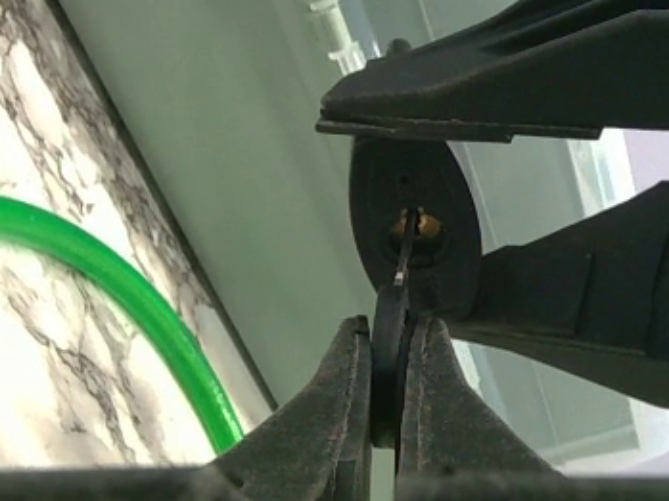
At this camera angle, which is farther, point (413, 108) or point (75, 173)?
point (75, 173)

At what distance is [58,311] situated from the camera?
0.269 meters

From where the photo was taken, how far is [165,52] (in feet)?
1.047

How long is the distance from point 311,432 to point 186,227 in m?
0.286

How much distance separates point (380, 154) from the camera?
0.166 m

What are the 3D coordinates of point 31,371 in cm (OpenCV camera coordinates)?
(-9.3, 3.7, 24.7)

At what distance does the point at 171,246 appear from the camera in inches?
14.38

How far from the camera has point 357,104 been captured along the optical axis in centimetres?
16.0

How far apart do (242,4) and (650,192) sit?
0.176 m

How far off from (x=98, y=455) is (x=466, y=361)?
180 mm

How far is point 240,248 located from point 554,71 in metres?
0.252

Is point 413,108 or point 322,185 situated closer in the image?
point 413,108

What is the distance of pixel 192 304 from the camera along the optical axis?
37.0 cm

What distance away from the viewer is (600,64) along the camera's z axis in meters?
0.125

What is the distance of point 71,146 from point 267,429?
0.242 metres

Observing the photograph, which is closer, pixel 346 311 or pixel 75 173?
pixel 75 173

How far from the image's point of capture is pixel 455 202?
0.171 metres

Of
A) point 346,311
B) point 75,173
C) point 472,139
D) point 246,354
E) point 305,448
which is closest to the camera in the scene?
point 305,448

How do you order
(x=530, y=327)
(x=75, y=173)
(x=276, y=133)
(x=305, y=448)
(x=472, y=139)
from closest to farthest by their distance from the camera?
(x=305, y=448) → (x=472, y=139) → (x=530, y=327) → (x=75, y=173) → (x=276, y=133)

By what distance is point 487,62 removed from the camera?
0.498ft

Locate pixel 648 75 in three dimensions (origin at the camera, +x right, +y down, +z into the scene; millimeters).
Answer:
(53, -30, 121)

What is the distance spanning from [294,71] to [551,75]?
7.43 inches

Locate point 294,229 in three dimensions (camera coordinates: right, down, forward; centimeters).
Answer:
(-1.8, -1.0, 35.3)
